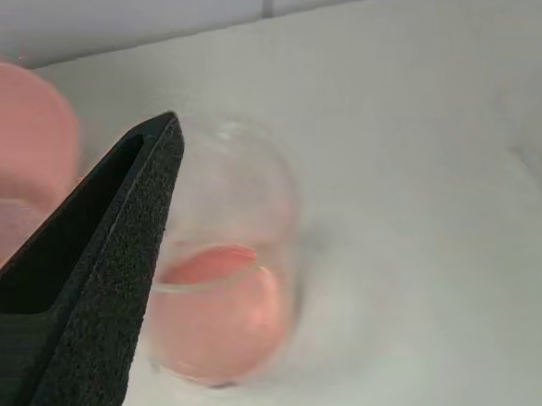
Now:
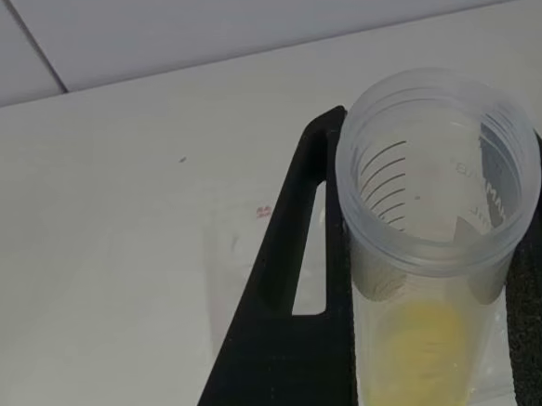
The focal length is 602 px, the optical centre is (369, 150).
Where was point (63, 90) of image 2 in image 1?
[269, 14]
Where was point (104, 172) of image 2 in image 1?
[343, 72]
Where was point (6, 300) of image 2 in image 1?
[313, 171]
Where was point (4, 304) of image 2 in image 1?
[314, 174]
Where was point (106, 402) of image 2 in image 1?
[444, 230]
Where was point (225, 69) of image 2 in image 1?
out of view
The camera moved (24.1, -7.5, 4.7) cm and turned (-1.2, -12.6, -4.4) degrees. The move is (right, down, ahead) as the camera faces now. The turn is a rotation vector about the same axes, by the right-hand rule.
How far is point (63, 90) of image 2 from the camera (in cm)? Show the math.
In image 1: (269, 14)
Lens distortion: small
With the camera's turn undone = (269, 14) rotated by (1.2, 12.6, 4.4) degrees = (413, 0)
Shift in x = 413 − 63 = 350 px
Pixels from centre = 413 − 369 = 44 px
Depth = (focal length × move right − pixels from centre × move ahead) ÷ shift = (602 × 24.1 − 44 × 4.7) ÷ 350 = (14508.2 − 206.8) ÷ 350 = 14301.4 ÷ 350 = 40.9 cm
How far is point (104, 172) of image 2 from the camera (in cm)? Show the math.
In image 1: (343, 72)
Lens distortion: small
With the camera's turn undone = (343, 72) rotated by (1.2, 12.6, 4.4) degrees = (483, 61)
Shift in x = 483 − 104 = 379 px
Pixels from centre = 483 − 369 = 114 px
Depth = (focal length × move right − pixels from centre × move ahead) ÷ shift = (602 × 24.1 − 114 × 4.7) ÷ 379 = (14508.2 − 535.8) ÷ 379 = 13972.4 ÷ 379 = 36.9 cm
